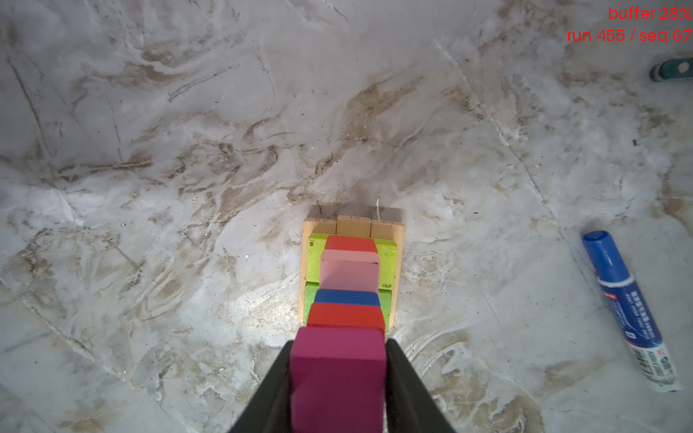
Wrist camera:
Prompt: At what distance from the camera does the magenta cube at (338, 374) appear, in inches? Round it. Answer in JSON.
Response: {"answer_in": 3}

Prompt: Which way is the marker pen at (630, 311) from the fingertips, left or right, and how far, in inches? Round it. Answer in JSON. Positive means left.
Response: {"left_in": -8}

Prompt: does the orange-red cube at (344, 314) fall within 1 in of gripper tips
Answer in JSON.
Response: {"answer": true}

